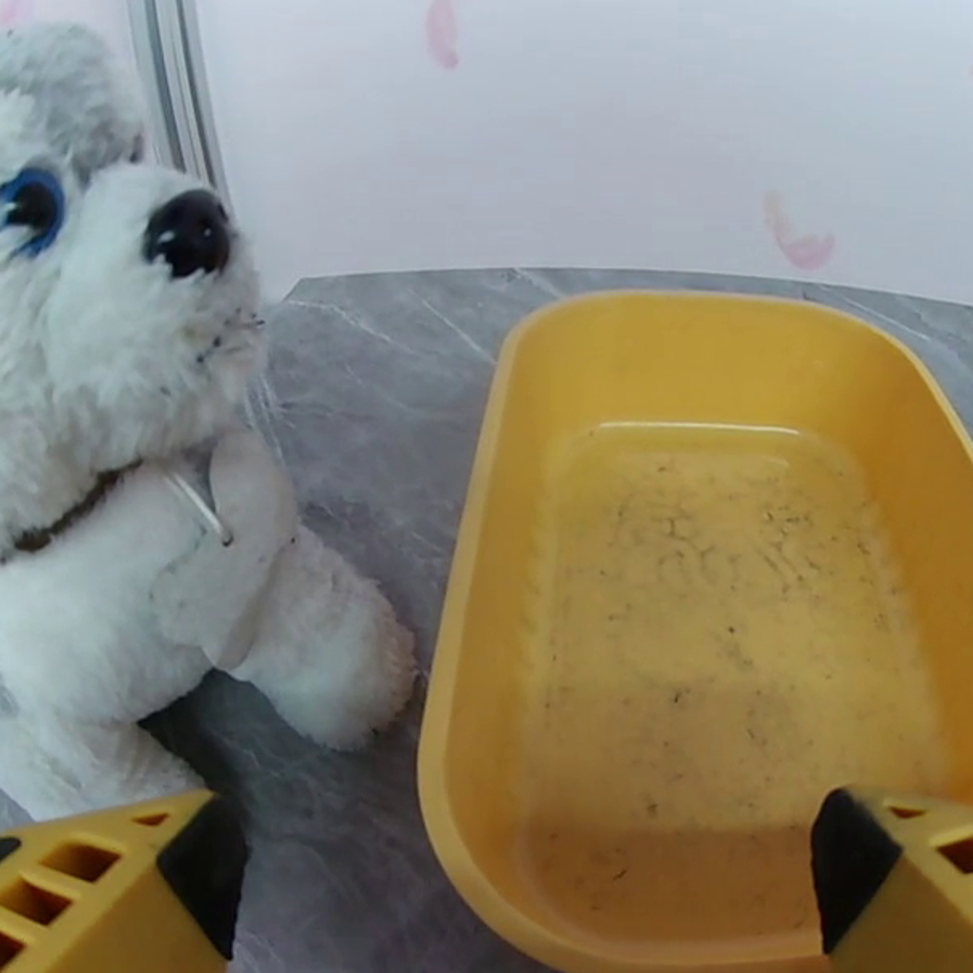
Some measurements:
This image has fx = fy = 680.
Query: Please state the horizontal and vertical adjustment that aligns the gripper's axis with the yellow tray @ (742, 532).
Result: Move 8.0 cm to the right and 4.1 cm down.
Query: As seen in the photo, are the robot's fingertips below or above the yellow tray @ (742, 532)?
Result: The robot's fingertips appear below the yellow tray @ (742, 532) in the photo.
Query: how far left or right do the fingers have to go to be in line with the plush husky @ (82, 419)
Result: Roughly 7.8 cm to the left.
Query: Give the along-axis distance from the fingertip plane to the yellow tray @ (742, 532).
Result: Something like 16.0 cm.
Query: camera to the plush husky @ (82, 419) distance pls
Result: Looks like 9.5 cm.
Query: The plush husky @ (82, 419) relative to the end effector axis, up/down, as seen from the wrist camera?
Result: Roughly 5.3 cm up.
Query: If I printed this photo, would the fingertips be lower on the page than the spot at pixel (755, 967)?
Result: No.
